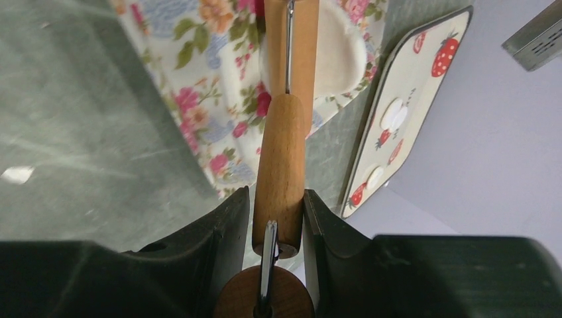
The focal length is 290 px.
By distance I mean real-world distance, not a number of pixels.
| distance from pixel (466,79) to pixel (201,14) | 563 millimetres. |
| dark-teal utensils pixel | Dark-teal utensils not found. |
| 3D distance between pixel (144,173) and pixel (164,171) | 13 millimetres. |
